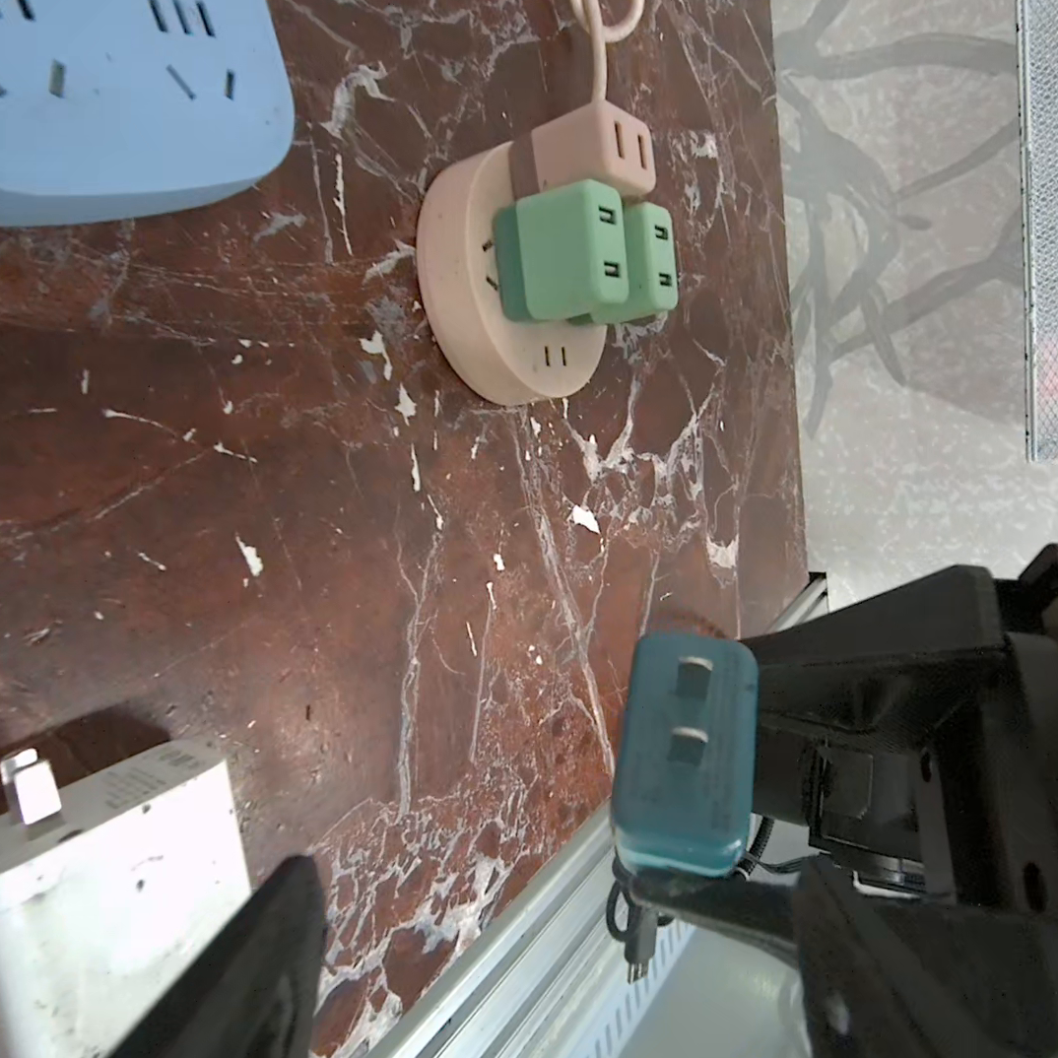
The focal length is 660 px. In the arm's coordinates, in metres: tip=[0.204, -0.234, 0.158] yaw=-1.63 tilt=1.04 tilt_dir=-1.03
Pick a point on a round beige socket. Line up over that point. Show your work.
Round beige socket: at (516, 363)
Where the gripper would land: (107, 739)
Error right in the picture ≈ 0.132 m
Error up in the picture ≈ 0.120 m
Picture right, in the arm's axes = (cos(yaw), sin(yaw)) = (cos(-1.63), sin(-1.63)) = (-0.059, -0.998)
Picture up, in the arm's axes = (-sin(yaw), cos(yaw)) = (0.998, -0.059)
Move = error right × picture right + error up × picture up = 0.132 × (-0.059, -0.998) + 0.120 × (0.998, -0.059) = (0.112, -0.139) m
Target = tip + move = (0.204, -0.234) + (0.112, -0.139) = (0.316, -0.373) m
Distance to move = √(0.112² + (-0.139)²) = 0.179 m
Lined up before the move (within 0.02 m)? 0.179 ≥ 0.02, so no
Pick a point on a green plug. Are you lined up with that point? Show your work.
Green plug: at (647, 223)
Where the gripper would land: (107, 739)
Error right in the picture ≈ 0.161 m
Error up in the picture ≈ 0.174 m
Picture right, in the arm's axes = (cos(yaw), sin(yaw)) = (cos(-1.63), sin(-1.63)) = (-0.059, -0.998)
Picture up, in the arm's axes = (-sin(yaw), cos(yaw)) = (0.998, -0.059)
Move = error right × picture right + error up × picture up = 0.161 × (-0.059, -0.998) + 0.174 × (0.998, -0.059) = (0.164, -0.171) m
Target = tip + move = (0.204, -0.234) + (0.164, -0.171) = (0.368, -0.405) m
Distance to move = √(0.164² + (-0.171)²) = 0.237 m
Lined up (within 0.02 m)? 0.237 ≥ 0.02, so no
